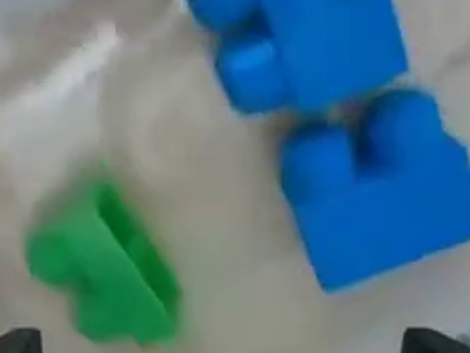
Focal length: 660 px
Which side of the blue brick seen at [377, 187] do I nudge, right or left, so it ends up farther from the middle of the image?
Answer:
left
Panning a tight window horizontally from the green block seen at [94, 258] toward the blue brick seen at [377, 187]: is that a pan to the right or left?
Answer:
right
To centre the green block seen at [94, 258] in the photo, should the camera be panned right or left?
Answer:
left
